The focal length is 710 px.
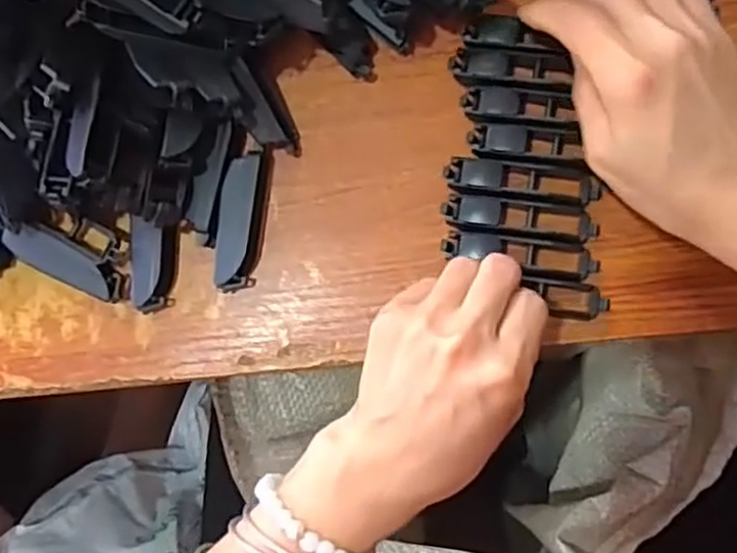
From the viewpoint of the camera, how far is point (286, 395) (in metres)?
0.488

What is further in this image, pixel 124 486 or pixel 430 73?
pixel 124 486

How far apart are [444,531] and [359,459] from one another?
1.650 ft

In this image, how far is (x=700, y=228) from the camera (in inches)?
11.38

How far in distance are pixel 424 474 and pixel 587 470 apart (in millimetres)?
257

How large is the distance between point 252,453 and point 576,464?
231 mm

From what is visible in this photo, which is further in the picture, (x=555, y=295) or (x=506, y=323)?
(x=555, y=295)

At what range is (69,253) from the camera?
1.195ft

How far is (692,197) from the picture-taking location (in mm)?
285

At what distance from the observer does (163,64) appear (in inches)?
13.39

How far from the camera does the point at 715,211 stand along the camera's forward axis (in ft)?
0.930

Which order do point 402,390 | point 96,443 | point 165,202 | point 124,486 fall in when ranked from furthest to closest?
point 96,443 > point 124,486 > point 165,202 > point 402,390

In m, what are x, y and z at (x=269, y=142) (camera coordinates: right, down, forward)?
(-0.050, -0.068, 0.361)

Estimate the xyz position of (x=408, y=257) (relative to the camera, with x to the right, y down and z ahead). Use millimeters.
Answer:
(21, -10, 367)

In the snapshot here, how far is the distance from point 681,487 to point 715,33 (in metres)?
0.283

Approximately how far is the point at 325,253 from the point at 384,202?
4.1 cm

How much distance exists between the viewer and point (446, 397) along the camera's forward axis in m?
0.282

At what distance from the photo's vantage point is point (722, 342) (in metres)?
0.495

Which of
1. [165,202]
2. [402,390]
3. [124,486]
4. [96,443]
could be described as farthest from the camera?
[96,443]

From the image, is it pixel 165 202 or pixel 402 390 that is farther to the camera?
pixel 165 202

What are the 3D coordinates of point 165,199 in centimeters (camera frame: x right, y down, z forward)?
(-10.0, -3.8, 34.9)

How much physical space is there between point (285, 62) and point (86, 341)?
182 millimetres

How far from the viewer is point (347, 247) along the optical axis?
1.216 feet
